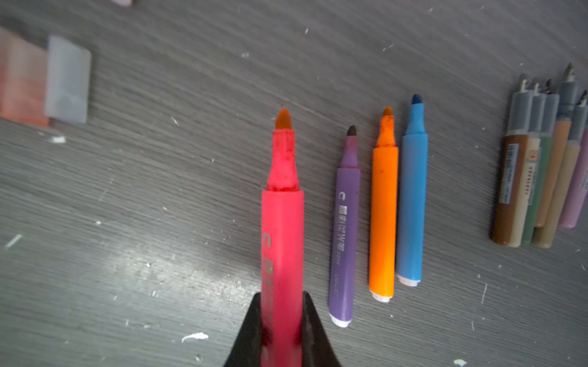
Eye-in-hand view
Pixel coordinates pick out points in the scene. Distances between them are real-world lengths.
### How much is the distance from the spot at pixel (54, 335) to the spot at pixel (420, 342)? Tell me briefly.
Somewhere around 9.8 inches.

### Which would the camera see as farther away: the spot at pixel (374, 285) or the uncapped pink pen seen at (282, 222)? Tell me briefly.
The spot at pixel (374, 285), it's more distant.

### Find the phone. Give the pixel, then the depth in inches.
I can't answer that: there isn't a phone in the photo.

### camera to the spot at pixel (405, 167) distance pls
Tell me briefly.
It's roughly 5.5 inches from the lens.

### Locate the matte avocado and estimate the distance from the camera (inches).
I don't see the matte avocado anywhere in the frame.

